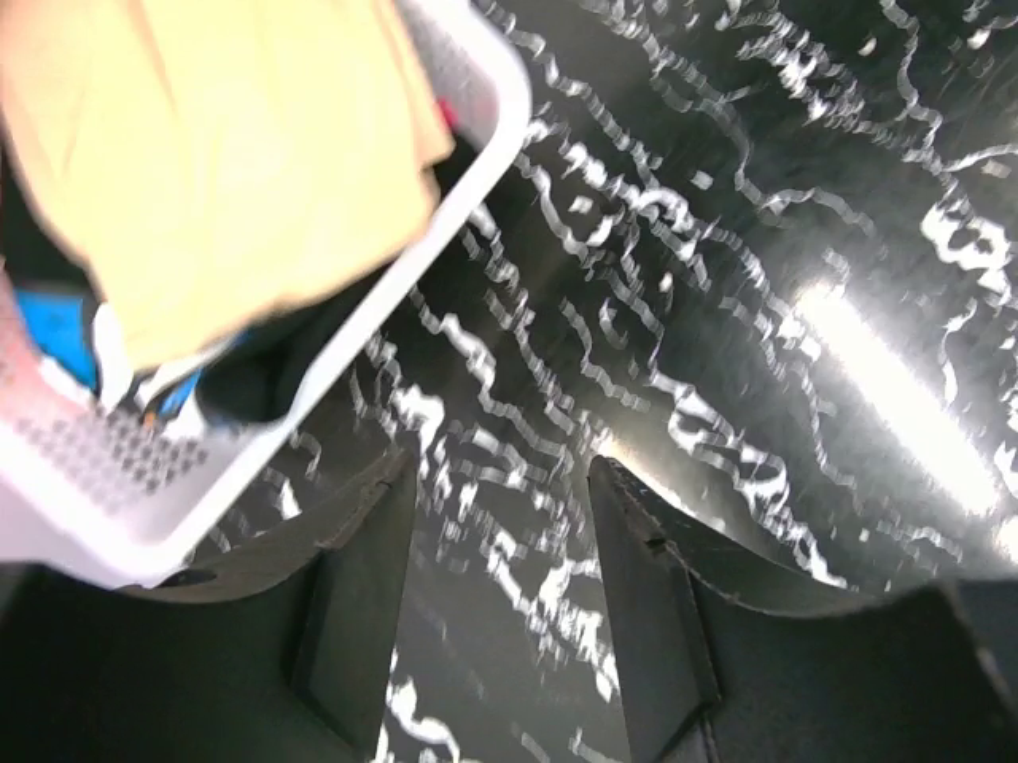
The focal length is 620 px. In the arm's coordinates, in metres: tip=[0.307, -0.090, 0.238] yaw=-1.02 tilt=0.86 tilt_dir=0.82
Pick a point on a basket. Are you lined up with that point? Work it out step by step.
Basket: at (107, 501)
Going straight down, the gripper lands at: (618, 403)
Offset right in the image ≈ -0.286 m
Offset up in the image ≈ -0.062 m
Image right, in the arm's axes = (cos(yaw), sin(yaw)) = (cos(-1.02), sin(-1.02)) = (0.523, -0.852)
Image up, in the arm's axes = (-sin(yaw), cos(yaw)) = (0.852, 0.523)
Move = offset right · image right + offset up · image up = -0.286 · (0.523, -0.852) + (-0.062) · (0.852, 0.523) = (-0.202, 0.211) m
Goal = tip + move = (0.307, -0.090) + (-0.202, 0.211) = (0.105, 0.121) m
Length of the move = √((-0.202)² + 0.211²) = 0.292 m
Lined up (within 0.02 m)? 0.292 ≥ 0.02, so no
